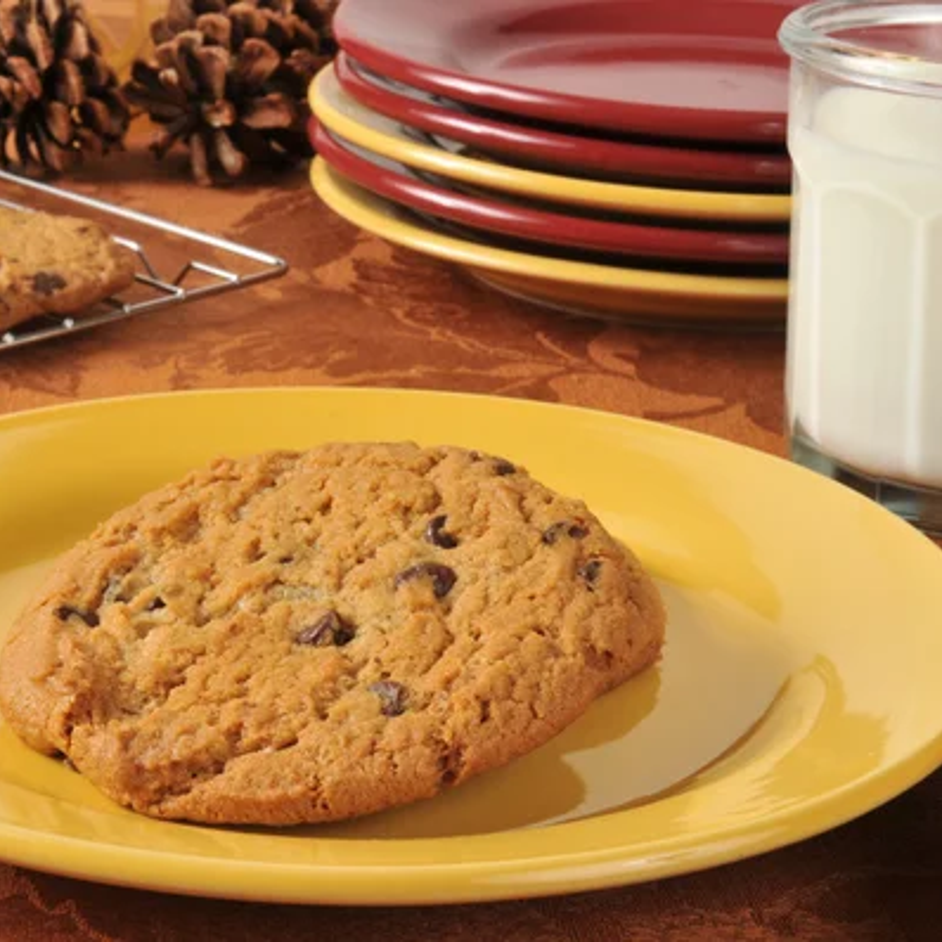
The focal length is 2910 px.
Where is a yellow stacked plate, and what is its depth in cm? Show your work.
Location: (566, 192)
Endpoints: (320, 159), (784, 301)
Size in the image = sqrt((784 - 320)**2 + (301 - 159)**2) = 485 px
Actual size ~ 10.3 cm
Distance from the camera = focal length * actual size / size in the image = 2910 * 10.3 / 485 = 61.8 cm
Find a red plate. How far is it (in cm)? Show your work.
Location: (543, 221)
Endpoints: (320, 155), (779, 263)
Size in the image = sqrt((779 - 320)**2 + (263 - 155)**2) = 472 px
Actual size ~ 9.9 cm
Distance from the camera = focal length * actual size / size in the image = 2910 * 9.9 / 472 = 61.0 cm
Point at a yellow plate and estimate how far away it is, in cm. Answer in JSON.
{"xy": [592, 805], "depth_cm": 42.7}
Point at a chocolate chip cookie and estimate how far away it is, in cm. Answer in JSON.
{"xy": [325, 635], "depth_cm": 43.6}
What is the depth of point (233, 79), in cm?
78.1
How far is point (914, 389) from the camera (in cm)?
52.1
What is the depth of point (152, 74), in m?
0.785
